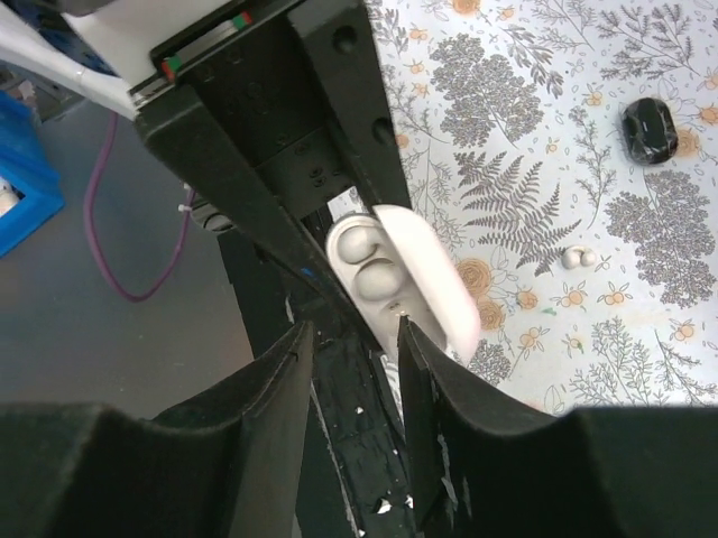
Prompt: Which one is more in the foreground, point 404,85 or point 159,119? Answer in a sentence.
Response: Point 404,85 and point 159,119 differ in depth, and the closer of them is point 159,119.

Prompt: What is the true 3D distance from point 582,344 to point 601,47 in mm? Answer in a sentence.
Response: Point 582,344 and point 601,47 are 314 millimeters apart.

Prompt: Looking at this photo, what's the depth of point 582,344 in mm? Answer in a sentence.
Response: Along the camera's viewing axis, point 582,344 is 405 millimeters out.

